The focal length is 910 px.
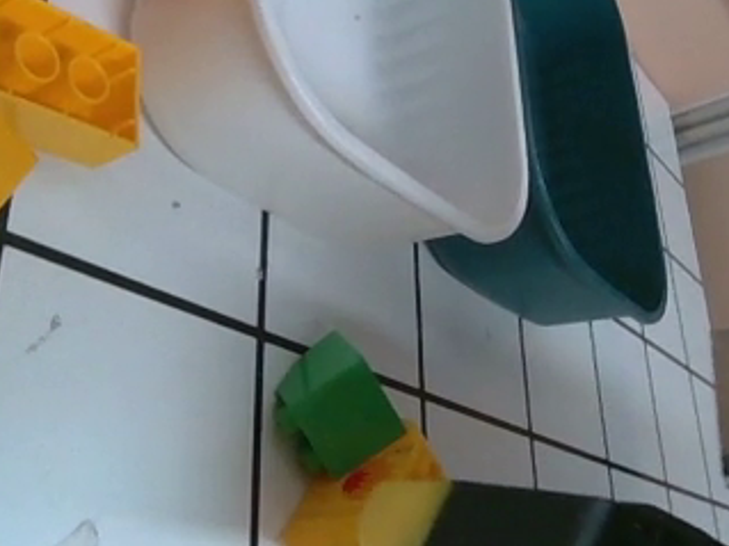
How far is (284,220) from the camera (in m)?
0.326

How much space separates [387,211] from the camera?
0.968ft

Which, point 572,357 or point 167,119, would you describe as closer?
point 167,119

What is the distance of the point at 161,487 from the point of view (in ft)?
0.828

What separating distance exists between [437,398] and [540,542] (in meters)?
0.179

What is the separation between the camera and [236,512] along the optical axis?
0.274 meters

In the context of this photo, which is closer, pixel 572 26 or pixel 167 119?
pixel 167 119

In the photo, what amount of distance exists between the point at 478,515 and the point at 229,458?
3.58 inches

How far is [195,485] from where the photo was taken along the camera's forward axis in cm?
26.3

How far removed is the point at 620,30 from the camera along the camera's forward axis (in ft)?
1.770

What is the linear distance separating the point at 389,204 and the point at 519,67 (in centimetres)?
12.6

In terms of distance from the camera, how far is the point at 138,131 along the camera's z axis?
24.2 cm

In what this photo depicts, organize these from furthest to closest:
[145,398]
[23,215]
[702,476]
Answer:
[702,476] → [145,398] → [23,215]

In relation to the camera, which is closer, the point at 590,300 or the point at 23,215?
the point at 23,215

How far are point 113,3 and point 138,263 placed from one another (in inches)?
3.32

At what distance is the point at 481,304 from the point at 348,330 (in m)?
0.114

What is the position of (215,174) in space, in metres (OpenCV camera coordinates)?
(-0.048, -0.032, 0.290)

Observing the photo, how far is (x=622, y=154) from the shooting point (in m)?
0.514

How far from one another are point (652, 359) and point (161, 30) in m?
0.481

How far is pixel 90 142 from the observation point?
9.26 inches

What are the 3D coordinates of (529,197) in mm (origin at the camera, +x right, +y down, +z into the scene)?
(66, -30, 361)

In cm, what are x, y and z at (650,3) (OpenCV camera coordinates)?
(24.5, -23.1, 76.0)

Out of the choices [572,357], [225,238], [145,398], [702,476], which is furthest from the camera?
[702,476]
